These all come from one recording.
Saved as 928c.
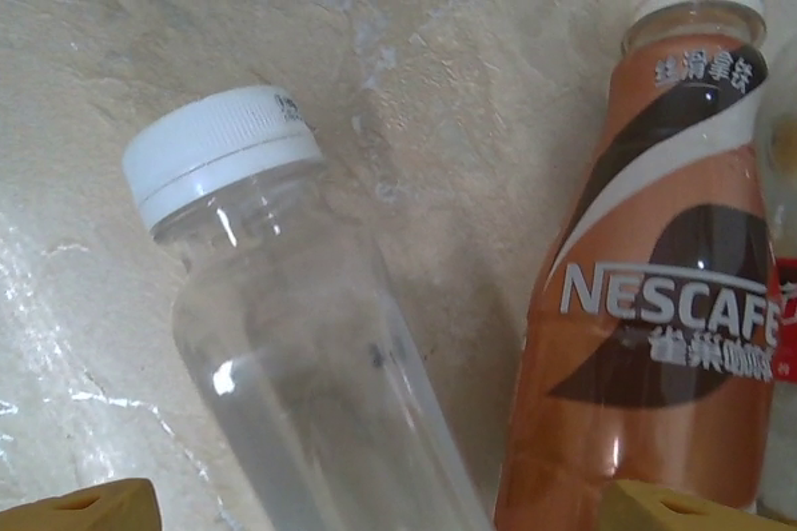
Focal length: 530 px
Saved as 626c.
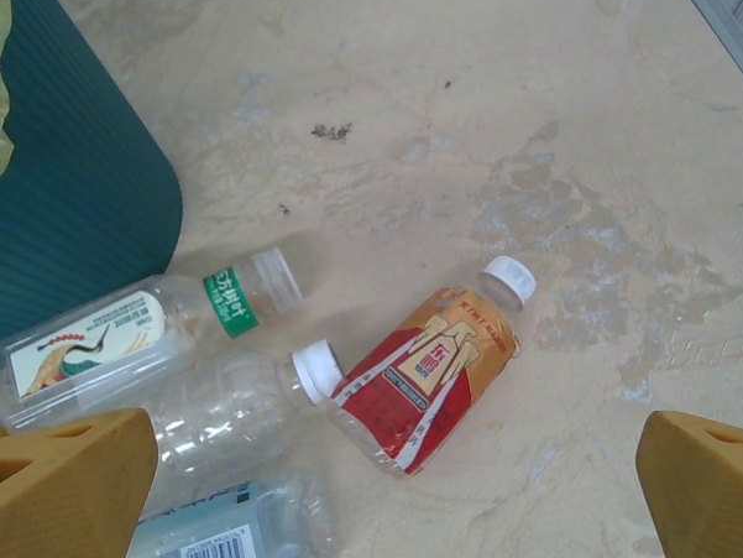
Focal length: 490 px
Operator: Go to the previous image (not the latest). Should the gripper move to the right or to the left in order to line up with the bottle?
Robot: right
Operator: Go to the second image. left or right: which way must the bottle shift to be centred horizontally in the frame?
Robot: right
